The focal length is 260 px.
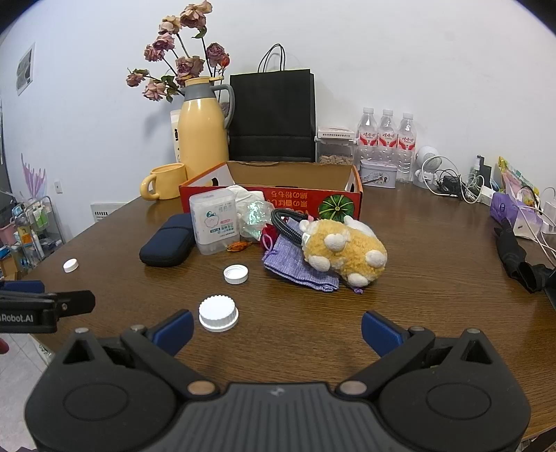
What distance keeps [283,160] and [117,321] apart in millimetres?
628

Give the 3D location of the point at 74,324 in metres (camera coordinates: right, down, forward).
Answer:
(-0.251, 0.091, 0.236)

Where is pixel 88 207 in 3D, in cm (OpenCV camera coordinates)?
(-112.8, -25.6, 121.4)

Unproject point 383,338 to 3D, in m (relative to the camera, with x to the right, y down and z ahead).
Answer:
(0.049, 0.041, 0.108)

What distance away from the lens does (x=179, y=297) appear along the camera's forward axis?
0.949 ft

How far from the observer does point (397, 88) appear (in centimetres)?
62.6

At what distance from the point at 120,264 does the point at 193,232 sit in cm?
13.3

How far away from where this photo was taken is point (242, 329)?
24.9cm

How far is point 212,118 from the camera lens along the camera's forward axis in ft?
1.968

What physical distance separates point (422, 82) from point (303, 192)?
628 millimetres

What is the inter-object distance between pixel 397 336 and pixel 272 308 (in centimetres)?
18.9

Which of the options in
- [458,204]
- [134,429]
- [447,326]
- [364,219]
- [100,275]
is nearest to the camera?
[134,429]

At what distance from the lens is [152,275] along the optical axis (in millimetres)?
329

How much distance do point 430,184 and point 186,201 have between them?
2.318ft

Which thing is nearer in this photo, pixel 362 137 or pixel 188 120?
pixel 188 120

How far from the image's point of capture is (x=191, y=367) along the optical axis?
0.205 m

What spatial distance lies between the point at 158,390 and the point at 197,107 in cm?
69.2

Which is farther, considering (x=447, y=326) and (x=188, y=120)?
(x=188, y=120)

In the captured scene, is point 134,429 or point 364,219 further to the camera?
point 364,219

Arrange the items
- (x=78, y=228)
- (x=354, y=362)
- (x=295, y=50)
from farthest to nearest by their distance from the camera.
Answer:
(x=78, y=228)
(x=295, y=50)
(x=354, y=362)

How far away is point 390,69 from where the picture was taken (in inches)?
23.62

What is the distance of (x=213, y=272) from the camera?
0.333m

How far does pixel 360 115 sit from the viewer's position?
2.321 ft
